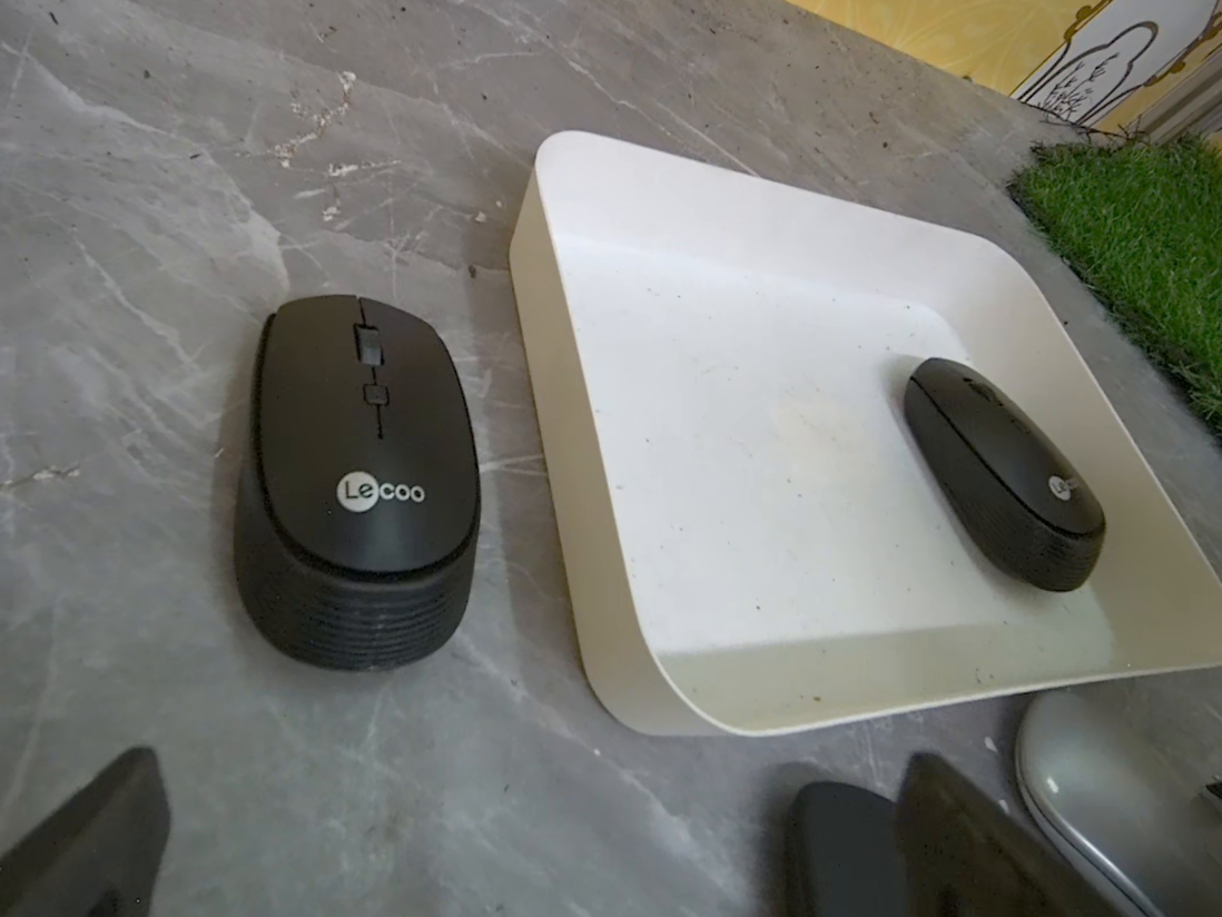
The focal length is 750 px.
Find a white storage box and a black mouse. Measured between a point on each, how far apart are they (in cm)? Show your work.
White storage box: pixel (739, 309), depth ≈ 32.2 cm
Black mouse: pixel (1021, 499), depth ≈ 28.7 cm
Gap in the image plane ≈ 12.1 cm
Depth gap = 32.2 - 28.7 = 3.5 cm
Straight-line distance = √(gap in the image plane² + depth gap²) = √(12.1² + 3.5²) = 12.6 cm
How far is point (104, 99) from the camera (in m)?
0.239
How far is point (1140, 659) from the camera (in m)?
0.303
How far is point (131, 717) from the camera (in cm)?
15.7
